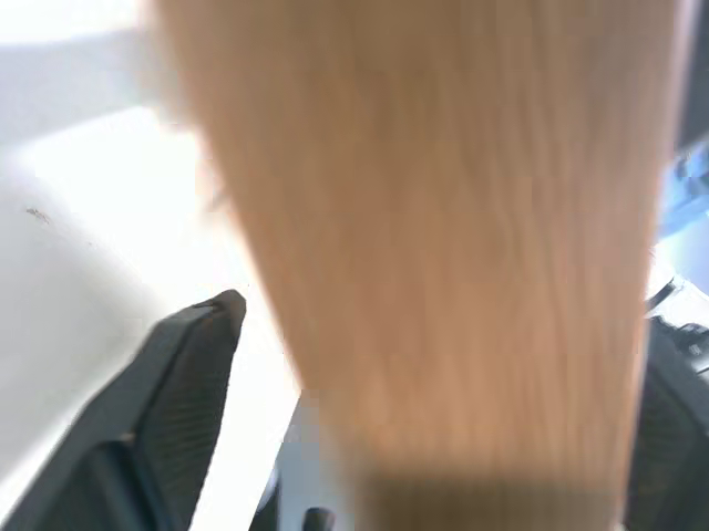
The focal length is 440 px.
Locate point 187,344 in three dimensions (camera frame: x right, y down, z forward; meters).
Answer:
(-0.027, 0.012, 0.070)

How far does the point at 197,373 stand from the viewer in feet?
0.24

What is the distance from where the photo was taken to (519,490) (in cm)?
5.9

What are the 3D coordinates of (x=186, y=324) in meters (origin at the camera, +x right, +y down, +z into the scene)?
(-0.029, 0.010, 0.075)

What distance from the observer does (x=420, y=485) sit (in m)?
0.06

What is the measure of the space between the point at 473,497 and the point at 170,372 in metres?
0.05

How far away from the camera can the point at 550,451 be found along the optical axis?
0.06 m

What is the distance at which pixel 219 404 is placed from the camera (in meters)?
0.08

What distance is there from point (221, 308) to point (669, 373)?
0.252 feet

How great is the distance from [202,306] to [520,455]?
6.0 centimetres

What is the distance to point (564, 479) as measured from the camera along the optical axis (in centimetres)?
5.8

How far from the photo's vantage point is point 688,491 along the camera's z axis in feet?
0.20

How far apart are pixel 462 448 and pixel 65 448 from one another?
0.05 m

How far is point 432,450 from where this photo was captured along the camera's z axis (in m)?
0.06

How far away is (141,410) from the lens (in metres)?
0.06

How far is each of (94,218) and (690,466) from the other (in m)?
0.21

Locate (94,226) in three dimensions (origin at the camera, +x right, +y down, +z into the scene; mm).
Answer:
(-111, -18, 185)

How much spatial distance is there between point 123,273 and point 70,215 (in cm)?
3.2
